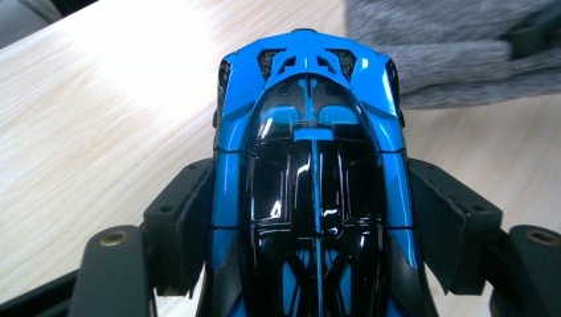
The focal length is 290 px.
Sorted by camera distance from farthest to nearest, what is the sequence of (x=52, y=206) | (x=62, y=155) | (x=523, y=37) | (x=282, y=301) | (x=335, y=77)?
1. (x=62, y=155)
2. (x=52, y=206)
3. (x=523, y=37)
4. (x=335, y=77)
5. (x=282, y=301)

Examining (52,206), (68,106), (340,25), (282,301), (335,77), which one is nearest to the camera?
(282,301)

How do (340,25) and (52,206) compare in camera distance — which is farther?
(340,25)

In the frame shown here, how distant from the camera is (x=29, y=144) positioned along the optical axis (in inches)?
9.52

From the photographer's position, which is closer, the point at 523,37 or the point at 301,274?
the point at 301,274

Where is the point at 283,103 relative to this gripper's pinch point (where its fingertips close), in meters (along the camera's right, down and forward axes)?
(-0.009, -0.024, -0.025)

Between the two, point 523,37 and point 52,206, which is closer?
point 523,37

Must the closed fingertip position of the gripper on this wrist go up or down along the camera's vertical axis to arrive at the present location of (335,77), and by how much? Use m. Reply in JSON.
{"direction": "up", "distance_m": 0.034}

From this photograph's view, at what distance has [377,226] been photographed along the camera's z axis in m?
0.076

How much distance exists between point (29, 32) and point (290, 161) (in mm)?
1297

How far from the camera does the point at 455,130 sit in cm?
24.0

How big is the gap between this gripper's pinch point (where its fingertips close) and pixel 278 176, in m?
0.035

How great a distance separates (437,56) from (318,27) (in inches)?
7.03

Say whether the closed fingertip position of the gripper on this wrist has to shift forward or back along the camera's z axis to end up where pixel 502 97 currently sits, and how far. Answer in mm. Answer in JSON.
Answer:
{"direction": "forward", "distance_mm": 52}

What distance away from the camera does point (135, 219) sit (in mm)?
207

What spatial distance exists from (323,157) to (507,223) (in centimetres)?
19.7

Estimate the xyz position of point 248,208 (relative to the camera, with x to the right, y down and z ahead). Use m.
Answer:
(-0.009, 0.014, 0.080)

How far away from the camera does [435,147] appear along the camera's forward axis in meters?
0.232

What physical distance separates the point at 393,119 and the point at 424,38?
0.107 meters

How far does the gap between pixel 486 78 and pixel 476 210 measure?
5.38 inches

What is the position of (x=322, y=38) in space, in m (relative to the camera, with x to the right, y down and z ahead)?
(0.015, -0.044, 0.104)

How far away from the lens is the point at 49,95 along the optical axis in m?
0.268

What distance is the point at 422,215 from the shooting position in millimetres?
80

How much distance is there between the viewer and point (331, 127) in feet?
0.276

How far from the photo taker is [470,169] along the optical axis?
8.73 inches

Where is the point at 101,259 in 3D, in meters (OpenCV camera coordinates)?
(-0.035, 0.020, 0.056)

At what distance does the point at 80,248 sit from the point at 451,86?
26.3 cm
